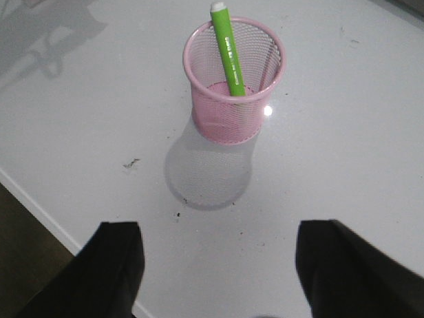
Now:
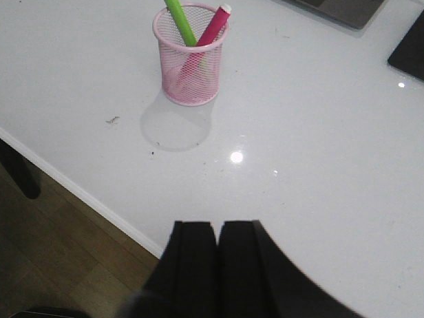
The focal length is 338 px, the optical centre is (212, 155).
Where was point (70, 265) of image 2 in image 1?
hidden
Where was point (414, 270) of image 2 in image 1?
out of view
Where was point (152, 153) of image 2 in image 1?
[177, 214]
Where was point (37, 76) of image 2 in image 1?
[41, 95]
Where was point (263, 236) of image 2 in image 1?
on the gripper
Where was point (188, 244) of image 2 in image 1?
on the gripper
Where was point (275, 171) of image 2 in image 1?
hidden
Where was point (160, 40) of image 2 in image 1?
[193, 84]
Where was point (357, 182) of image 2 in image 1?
out of view
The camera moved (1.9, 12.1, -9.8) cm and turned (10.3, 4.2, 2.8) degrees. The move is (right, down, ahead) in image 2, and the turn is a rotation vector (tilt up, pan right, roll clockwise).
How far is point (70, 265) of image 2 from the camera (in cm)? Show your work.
Match in image 1: hidden, so can't triangulate
Depth: about 109.4 cm
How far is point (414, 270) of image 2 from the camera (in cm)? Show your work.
Match in image 1: out of view, so can't triangulate
Depth: about 35.5 cm
